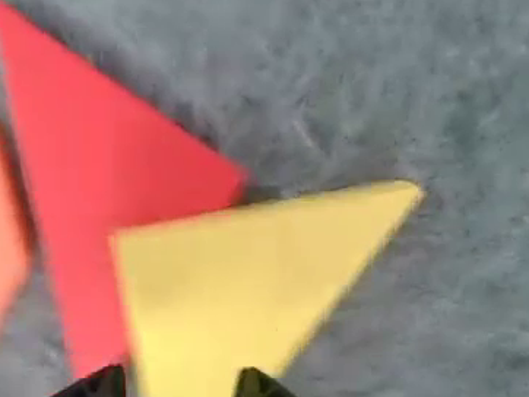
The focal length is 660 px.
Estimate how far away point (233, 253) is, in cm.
14.4
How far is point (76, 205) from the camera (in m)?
0.15
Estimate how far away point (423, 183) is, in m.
0.15
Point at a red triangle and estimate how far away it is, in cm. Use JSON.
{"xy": [110, 167], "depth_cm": 14.9}
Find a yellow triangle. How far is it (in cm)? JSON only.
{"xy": [227, 291], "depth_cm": 14.6}
